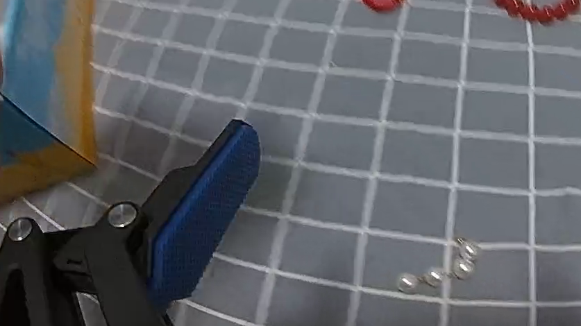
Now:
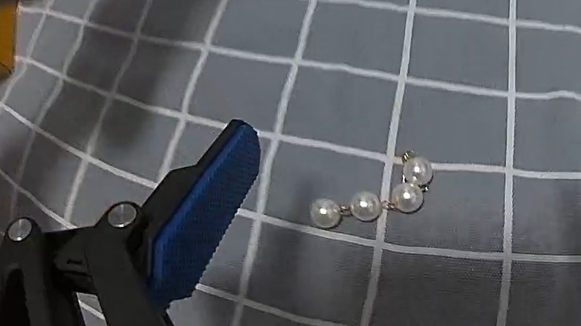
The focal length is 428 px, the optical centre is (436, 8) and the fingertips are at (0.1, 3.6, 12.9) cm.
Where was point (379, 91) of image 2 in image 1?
[437, 195]
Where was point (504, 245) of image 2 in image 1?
[531, 298]
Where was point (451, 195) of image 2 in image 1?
[494, 266]
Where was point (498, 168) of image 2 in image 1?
[525, 246]
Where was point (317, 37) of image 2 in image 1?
[387, 155]
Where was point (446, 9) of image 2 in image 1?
[482, 130]
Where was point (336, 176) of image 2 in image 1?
[411, 257]
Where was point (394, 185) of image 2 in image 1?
[453, 260]
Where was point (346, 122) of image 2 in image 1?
[416, 218]
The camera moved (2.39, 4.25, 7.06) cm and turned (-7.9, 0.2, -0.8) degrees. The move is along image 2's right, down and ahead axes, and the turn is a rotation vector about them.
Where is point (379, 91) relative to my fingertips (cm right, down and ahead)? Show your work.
Same point in image 1: (437, 195)
Lens distortion: large, but it mostly cancels out here
Without the rotation = (437, 195) rotated by (7.9, -0.2, 0.8) degrees = (433, 128)
Parallax in x = 433 − 379 = 54 px
Pixels from centre = 433 − 436 = -3 px
Depth = (focal length × move right − pixels from centre × move ahead) / parallax = (428 × 2.39 − (-3) × 7.06) / 54 = (1022.92 − (-21.18)) / 54 = 1044.1 / 54 = 19.3 cm
Right of the camera = (x − centre x) × depth / focal length = (379 − 436) × 19.3 / 428 = -2.6 cm
Down from the camera = (y − centre y) × depth / focal length = (91 − 8) × 19.3 / 428 = 3.7 cm
From the fingertips = (right, down, depth) − fingertips = (-2.6, 3.7, 19.3) − (0.1, 3.6, 12.9) = (-2.7, 0.1, 6.4) cm
Between the fingers? no
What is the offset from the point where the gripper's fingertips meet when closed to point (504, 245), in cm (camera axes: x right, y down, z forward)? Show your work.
Same point in image 1: (531, 298)
Lens distortion: too large to triangulate
Estimated depth ≈ 14.4 cm
Right of the camera ≈ 2.6 cm
Down from the camera ≈ 9.0 cm
From the fingertips = (right, down, depth) − fingertips = (2.6, 9.0, 14.4) − (0.1, 3.6, 12.9) = (2.5, 5.4, 1.5) cm
Between the fingers? no
